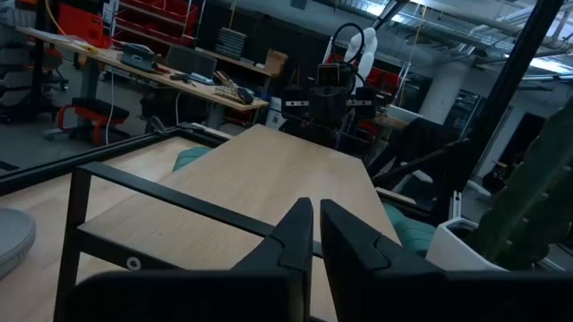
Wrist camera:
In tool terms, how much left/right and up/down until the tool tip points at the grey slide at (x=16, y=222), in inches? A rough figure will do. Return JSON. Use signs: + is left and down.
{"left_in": 11, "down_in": 4}

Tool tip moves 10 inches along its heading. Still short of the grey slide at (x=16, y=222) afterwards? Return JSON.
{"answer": false}

